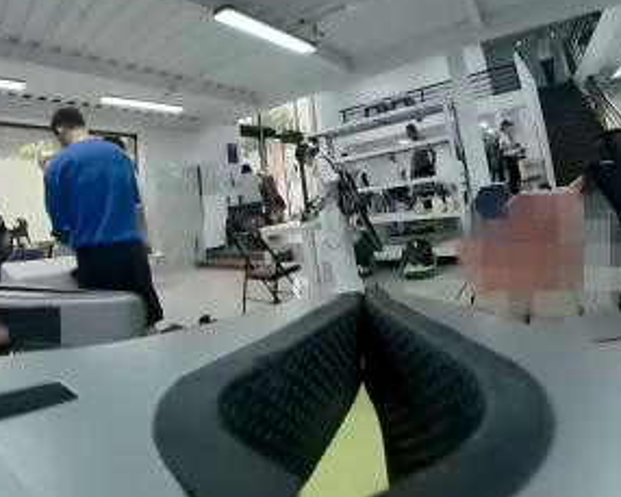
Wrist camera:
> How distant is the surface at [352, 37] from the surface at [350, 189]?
About 2.1 m
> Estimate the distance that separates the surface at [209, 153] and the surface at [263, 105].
About 1.6 m
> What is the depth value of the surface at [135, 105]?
About 4.1 m
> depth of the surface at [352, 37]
About 3.5 m
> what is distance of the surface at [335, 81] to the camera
About 4.4 m
